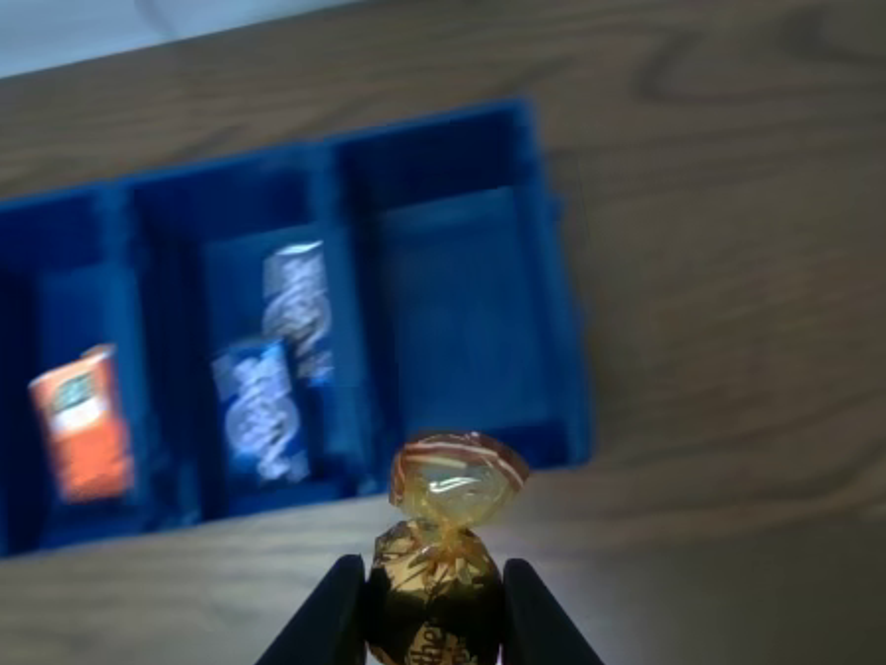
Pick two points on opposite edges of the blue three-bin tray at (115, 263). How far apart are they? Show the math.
Physical span ≈ 17.0 cm
Edge pixels: (210, 162), (266, 509)
Span in the image = √((266 − 210)² + (509 − 162)²) = 351 px
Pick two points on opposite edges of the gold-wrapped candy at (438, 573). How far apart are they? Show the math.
Physical span ≈ 1.7 cm
Edge pixels: (373, 563), (500, 583)
Span in the image = √((500 − 373)² + (583 − 563)²) = 129 px
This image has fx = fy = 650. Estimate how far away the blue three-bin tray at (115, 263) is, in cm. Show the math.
Depth = focal length × physical span / span in the image = 650 × 17.0 / 351 = 31.5 cm
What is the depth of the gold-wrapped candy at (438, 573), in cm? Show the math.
Depth = focal length × physical span / span in the image = 650 × 1.7 / 129 = 8.6 cm
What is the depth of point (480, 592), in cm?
8.6
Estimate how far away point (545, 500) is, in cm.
34.6
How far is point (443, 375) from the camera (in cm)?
35.7
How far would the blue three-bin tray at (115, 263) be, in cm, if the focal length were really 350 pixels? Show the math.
Depth = focal length × physical span / span in the image = 350 × 17.0 / 351 = 17.0 cm
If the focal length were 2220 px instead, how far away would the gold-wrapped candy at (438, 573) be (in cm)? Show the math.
Depth = focal length × physical span / span in the image = 2220 × 1.7 / 129 = 29.3 cm
